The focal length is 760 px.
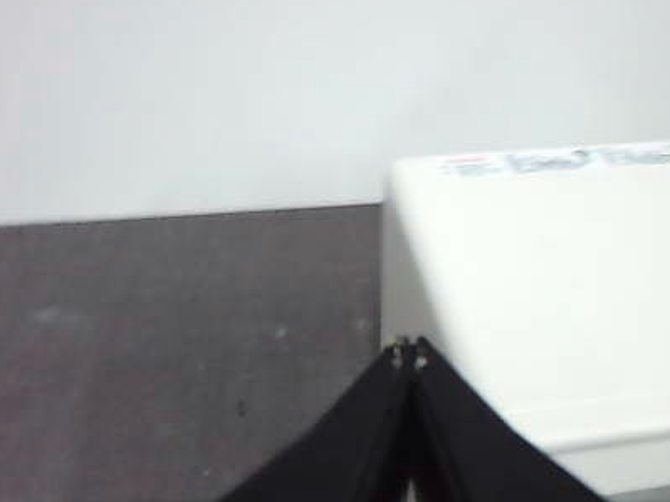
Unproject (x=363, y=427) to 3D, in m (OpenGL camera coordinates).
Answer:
(0.004, -0.022, -0.098)

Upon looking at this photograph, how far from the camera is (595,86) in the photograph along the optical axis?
71.1 centimetres

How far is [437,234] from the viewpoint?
1.121 ft

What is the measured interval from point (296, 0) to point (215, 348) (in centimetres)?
30.1

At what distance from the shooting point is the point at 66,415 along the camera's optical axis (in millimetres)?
538

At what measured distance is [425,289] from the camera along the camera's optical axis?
0.315 meters

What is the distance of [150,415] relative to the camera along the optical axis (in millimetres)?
536

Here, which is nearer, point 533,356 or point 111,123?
point 533,356

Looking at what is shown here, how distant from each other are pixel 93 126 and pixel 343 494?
675 mm

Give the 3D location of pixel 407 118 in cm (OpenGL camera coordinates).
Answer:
(6.9, 12.7, -72.0)

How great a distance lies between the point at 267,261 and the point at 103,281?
0.452 feet

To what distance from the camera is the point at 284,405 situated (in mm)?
539

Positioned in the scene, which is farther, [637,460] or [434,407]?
[637,460]

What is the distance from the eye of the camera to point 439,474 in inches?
3.65

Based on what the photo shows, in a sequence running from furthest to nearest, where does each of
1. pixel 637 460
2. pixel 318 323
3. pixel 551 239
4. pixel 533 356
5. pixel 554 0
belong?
pixel 554 0
pixel 318 323
pixel 551 239
pixel 533 356
pixel 637 460

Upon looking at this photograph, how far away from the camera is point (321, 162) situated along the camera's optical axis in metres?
0.739

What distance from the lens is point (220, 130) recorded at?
715mm

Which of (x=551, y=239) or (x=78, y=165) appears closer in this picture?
(x=551, y=239)

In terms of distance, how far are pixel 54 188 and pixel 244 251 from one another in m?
0.188

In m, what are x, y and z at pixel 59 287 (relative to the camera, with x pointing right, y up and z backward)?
(-0.227, -0.030, -0.664)

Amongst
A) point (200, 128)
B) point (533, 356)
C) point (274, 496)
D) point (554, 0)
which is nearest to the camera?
point (274, 496)

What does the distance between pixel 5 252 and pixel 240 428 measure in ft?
1.050

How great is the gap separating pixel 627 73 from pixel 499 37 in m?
0.135
